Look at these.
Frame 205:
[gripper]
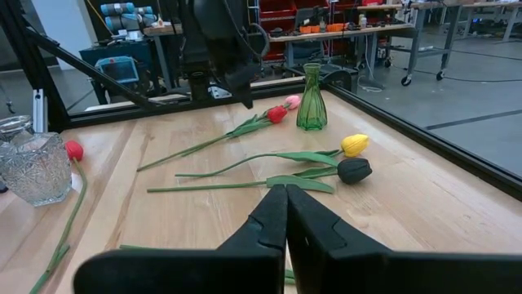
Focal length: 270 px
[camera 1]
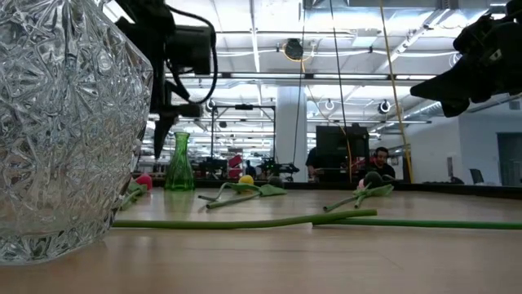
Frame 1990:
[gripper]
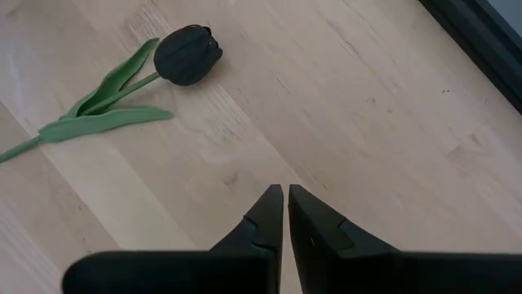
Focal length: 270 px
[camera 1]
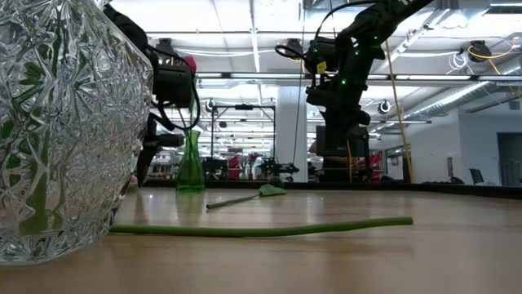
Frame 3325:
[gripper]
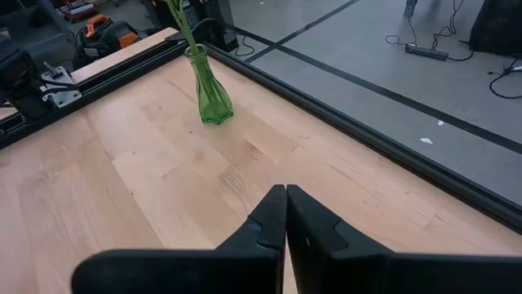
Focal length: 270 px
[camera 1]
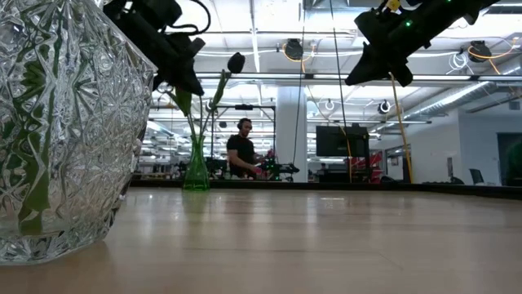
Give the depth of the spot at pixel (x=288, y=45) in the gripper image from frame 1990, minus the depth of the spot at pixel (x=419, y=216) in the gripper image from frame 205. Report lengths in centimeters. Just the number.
-11.3
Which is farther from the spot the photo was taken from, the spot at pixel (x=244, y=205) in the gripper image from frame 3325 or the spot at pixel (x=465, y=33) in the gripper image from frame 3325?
spot at pixel (x=465, y=33) in the gripper image from frame 3325
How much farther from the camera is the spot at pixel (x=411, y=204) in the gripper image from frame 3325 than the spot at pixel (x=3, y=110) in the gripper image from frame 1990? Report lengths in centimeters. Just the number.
12.0
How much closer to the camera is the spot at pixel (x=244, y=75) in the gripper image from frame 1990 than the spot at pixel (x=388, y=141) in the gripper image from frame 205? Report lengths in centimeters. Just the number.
27.8
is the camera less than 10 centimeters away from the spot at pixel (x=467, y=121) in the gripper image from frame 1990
No
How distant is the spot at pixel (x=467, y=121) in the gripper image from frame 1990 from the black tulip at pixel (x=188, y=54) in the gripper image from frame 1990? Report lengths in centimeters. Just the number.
20.6
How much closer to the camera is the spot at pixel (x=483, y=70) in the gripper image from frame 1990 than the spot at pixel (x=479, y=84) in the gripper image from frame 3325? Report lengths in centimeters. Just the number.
157.5
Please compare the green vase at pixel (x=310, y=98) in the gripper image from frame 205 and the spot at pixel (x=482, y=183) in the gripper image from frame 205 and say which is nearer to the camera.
spot at pixel (x=482, y=183) in the gripper image from frame 205
